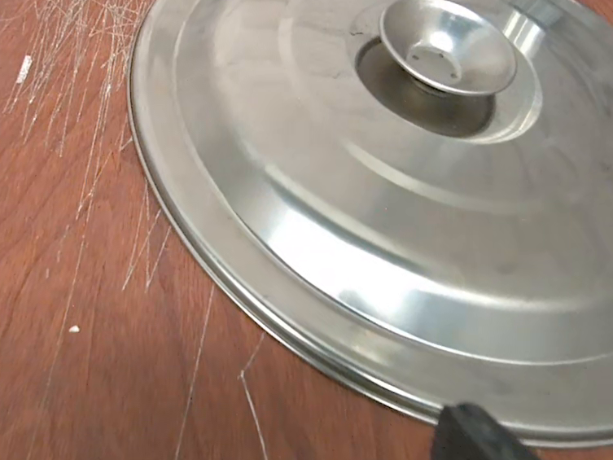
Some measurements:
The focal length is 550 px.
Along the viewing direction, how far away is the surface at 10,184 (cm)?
17.5 cm
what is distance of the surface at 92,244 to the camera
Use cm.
17.4 cm
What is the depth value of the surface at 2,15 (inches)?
8.3 in
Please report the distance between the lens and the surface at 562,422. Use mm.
186 mm
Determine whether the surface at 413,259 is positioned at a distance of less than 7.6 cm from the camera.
No
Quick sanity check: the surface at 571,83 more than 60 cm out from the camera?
No
